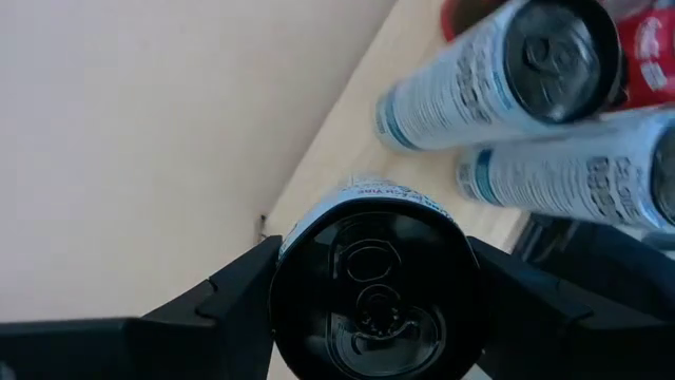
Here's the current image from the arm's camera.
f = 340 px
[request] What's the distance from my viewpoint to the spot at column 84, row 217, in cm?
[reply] 27.6
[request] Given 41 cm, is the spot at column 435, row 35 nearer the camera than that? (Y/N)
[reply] Y
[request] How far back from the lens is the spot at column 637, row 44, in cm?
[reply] 19.8
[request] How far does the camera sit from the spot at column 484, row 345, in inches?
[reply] 3.4
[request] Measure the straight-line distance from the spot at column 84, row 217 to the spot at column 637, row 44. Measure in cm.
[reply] 40.6
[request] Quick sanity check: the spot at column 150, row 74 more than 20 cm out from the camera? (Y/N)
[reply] Y
